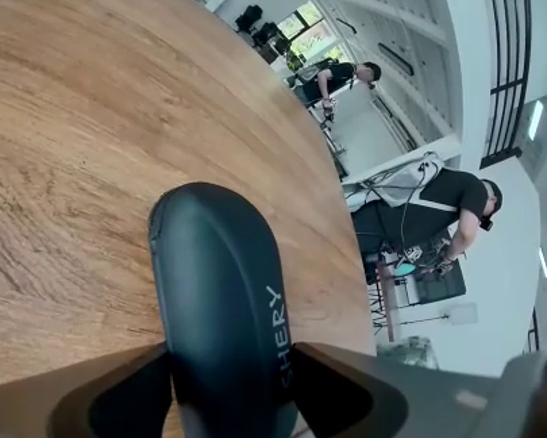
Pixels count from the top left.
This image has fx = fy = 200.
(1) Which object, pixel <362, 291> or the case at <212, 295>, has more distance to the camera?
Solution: Pixel <362, 291> is the more distant one.
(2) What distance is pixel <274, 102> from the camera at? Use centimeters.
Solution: About 44.1 cm.
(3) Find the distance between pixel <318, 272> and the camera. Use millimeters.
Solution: 294 mm from the camera.
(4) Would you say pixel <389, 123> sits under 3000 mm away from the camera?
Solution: No.
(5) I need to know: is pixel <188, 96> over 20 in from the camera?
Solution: No.
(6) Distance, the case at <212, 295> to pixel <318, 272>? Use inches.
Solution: The distance is about 9.2 in.
